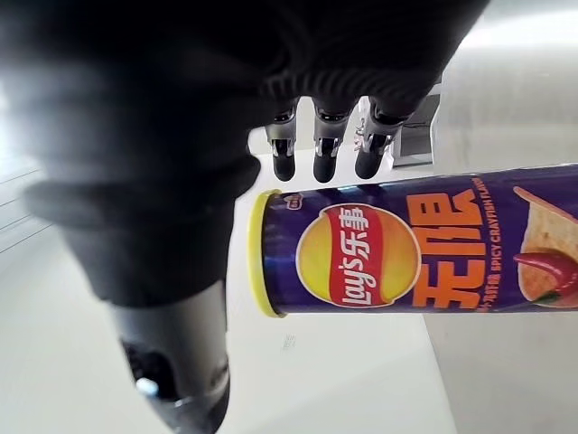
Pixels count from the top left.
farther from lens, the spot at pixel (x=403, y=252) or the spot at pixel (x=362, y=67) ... the spot at pixel (x=403, y=252)
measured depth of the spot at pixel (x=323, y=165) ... 191 mm
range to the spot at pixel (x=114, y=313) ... 67 mm
